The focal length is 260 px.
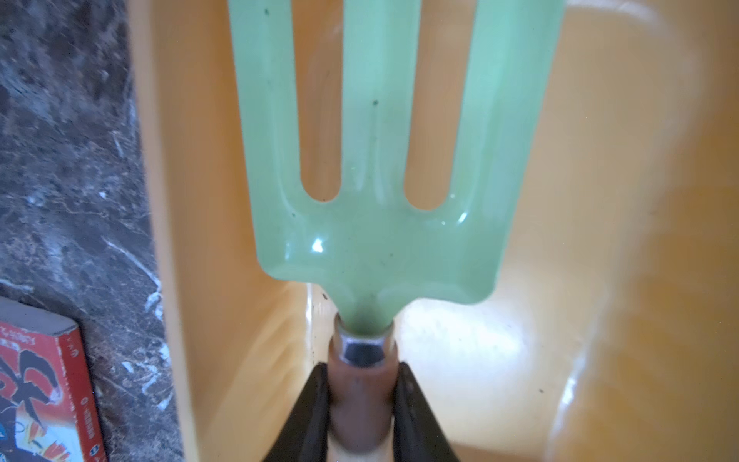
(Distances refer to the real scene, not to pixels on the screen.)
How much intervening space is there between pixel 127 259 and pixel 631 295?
26.0 centimetres

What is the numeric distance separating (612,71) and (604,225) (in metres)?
0.05

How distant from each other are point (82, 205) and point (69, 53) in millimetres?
78

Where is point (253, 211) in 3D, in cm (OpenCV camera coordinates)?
(-2.9, -0.5, 7.0)

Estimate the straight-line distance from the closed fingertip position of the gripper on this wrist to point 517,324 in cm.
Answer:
7.6

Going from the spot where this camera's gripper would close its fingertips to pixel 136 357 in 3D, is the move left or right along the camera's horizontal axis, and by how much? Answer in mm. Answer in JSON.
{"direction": "left", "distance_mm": 156}

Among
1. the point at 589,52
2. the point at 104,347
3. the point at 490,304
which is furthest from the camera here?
the point at 104,347

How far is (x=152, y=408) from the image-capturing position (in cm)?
18.9

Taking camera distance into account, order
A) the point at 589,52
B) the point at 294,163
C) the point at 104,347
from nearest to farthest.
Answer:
1. the point at 294,163
2. the point at 589,52
3. the point at 104,347

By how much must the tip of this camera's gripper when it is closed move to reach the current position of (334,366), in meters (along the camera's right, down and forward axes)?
(-0.008, -0.014, -0.022)

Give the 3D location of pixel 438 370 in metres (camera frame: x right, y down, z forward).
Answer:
(0.040, 0.067, 0.133)

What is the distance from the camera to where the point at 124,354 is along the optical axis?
181 millimetres

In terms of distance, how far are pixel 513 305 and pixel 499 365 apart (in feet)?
0.10

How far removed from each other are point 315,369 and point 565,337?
0.362ft

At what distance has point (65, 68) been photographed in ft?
0.45

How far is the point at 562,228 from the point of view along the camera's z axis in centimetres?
10.5

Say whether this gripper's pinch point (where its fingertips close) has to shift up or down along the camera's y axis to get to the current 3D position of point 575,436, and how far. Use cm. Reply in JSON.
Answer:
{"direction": "down", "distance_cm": 4.3}

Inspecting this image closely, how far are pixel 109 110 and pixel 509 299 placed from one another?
0.22 meters

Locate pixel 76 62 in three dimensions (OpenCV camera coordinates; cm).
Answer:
(-14.8, -8.2, 13.4)

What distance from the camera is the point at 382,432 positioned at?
78 mm

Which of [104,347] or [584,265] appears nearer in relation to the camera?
[584,265]

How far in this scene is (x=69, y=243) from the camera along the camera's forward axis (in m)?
0.17

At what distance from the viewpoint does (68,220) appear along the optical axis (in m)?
0.16

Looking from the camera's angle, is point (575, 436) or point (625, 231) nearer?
point (625, 231)

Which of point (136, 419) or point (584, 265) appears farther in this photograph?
point (136, 419)

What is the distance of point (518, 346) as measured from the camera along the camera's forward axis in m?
0.12

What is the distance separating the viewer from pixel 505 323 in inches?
4.70
